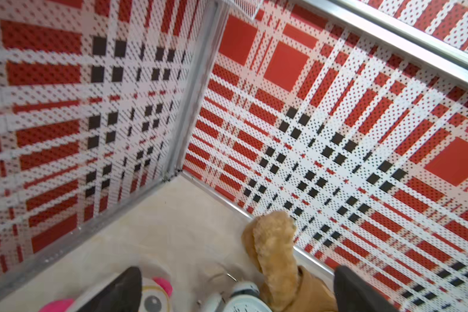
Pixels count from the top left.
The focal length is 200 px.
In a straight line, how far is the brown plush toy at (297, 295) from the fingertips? around 265 mm
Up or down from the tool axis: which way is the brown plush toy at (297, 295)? down
